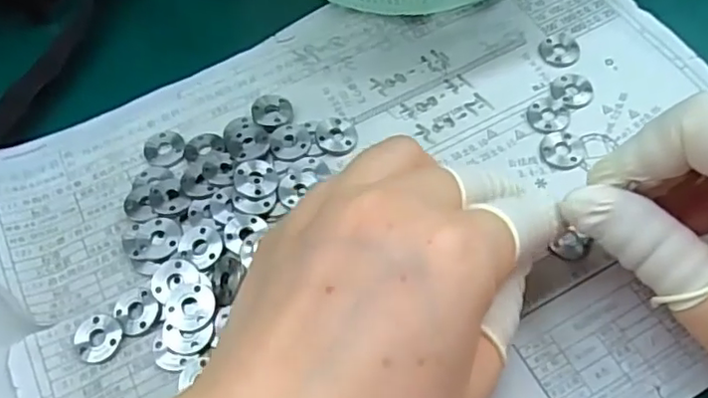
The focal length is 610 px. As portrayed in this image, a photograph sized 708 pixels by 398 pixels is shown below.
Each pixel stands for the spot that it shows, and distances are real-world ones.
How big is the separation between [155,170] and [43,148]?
0.05 metres

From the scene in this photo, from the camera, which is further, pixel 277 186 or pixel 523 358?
pixel 277 186

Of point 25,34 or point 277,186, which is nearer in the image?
point 277,186

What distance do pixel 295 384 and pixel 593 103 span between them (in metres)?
0.18

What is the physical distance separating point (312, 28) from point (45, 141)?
0.412ft

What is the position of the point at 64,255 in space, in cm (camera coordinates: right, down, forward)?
(-11.0, 2.1, 22.9)

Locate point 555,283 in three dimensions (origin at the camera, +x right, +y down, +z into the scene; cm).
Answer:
(7.2, 3.0, 21.8)

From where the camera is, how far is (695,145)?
0.16 meters

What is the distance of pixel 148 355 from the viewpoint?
0.688ft

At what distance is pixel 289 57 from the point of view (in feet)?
0.89

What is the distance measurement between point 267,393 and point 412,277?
43 mm

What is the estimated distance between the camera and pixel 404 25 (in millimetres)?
278

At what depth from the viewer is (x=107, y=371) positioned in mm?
207

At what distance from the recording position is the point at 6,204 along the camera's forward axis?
0.767 ft

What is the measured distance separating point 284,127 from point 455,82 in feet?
0.25

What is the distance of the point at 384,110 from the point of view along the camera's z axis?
0.26 meters

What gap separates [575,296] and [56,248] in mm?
193

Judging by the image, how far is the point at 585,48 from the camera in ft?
0.88

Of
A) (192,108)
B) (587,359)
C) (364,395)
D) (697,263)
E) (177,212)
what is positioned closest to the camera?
(364,395)

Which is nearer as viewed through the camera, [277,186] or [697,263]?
[697,263]

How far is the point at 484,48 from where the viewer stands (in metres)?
0.27

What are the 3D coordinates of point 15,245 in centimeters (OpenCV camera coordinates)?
(-12.6, 1.7, 22.6)

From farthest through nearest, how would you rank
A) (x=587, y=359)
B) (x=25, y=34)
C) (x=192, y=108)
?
1. (x=25, y=34)
2. (x=192, y=108)
3. (x=587, y=359)
